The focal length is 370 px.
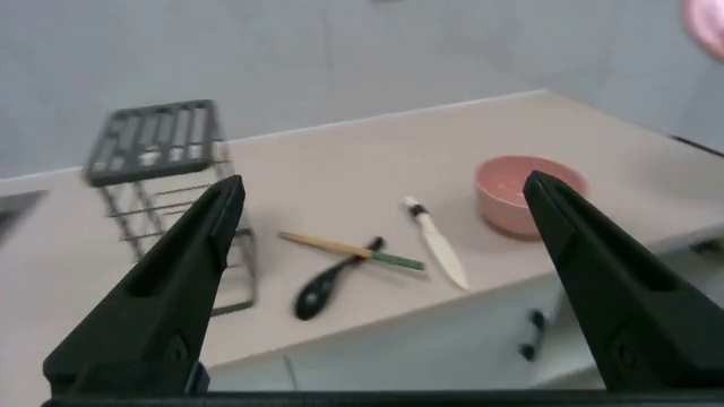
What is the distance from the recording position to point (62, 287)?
0.50m

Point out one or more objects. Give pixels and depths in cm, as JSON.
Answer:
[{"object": "rack", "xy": [158, 170], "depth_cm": 34.2}]

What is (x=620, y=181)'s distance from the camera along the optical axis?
2.080ft

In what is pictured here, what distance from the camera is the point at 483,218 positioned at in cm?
56.6

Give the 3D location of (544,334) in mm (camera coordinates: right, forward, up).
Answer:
(290, 577, -196)

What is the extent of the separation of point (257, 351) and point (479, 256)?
0.990 feet

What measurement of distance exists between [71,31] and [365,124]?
60.6cm

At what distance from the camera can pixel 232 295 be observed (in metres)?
0.46

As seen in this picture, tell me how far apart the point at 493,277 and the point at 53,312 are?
21.93 inches

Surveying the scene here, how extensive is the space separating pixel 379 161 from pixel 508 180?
259 millimetres

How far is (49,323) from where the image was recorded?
17.79 inches

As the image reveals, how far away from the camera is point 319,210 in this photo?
612 millimetres

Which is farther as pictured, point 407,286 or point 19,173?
point 19,173

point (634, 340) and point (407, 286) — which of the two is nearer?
point (634, 340)

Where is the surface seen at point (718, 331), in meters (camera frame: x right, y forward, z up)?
(0.068, 0.069, -0.023)

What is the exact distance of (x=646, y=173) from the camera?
25.58 inches

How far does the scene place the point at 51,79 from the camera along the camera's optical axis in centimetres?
71.2

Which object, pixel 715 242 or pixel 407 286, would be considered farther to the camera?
pixel 715 242
